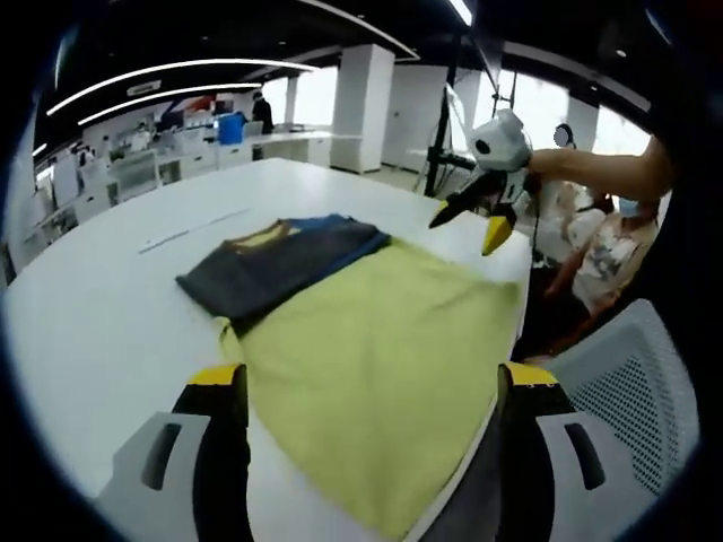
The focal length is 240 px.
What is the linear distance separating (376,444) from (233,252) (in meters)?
0.327

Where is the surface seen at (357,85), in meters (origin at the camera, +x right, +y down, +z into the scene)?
(-0.249, -3.220, 3.400)

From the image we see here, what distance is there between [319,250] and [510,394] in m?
0.328

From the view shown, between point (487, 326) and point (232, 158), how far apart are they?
2.556 meters

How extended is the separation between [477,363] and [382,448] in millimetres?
135

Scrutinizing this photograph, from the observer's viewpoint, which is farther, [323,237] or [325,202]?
[325,202]

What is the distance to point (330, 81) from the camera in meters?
4.216

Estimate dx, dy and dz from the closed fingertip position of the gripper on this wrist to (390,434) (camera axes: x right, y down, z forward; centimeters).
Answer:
(1.7, 8.3, 3.1)

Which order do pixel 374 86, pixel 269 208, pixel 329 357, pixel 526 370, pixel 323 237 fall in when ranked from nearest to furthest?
pixel 526 370 → pixel 329 357 → pixel 323 237 → pixel 269 208 → pixel 374 86

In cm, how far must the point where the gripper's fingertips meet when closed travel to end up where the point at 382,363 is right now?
10.1

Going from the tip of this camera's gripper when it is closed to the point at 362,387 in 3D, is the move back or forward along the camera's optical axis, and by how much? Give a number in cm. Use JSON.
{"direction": "forward", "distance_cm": 6.6}

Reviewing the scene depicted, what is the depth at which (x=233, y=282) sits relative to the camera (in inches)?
10.59

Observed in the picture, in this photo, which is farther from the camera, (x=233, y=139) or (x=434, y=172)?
(x=233, y=139)

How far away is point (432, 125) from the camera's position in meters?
4.066

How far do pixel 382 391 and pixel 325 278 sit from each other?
0.172 meters

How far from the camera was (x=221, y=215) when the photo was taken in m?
0.455

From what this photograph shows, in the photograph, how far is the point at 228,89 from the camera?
4303 mm

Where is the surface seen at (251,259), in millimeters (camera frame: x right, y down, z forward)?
(-175, -9, 320)

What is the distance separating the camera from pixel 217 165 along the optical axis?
1.845m

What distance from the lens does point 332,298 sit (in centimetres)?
28.4

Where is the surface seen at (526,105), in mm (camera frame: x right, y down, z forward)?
(2693, -2769, 2793)

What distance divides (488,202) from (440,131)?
1.986 feet

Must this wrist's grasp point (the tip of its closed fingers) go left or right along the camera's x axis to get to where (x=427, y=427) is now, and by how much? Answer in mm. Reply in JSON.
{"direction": "right", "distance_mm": 49}

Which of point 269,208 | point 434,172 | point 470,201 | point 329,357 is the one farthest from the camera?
point 434,172

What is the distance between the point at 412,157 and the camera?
179.33 inches

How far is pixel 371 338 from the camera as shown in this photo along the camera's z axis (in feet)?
0.785

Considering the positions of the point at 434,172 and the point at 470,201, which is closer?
the point at 470,201
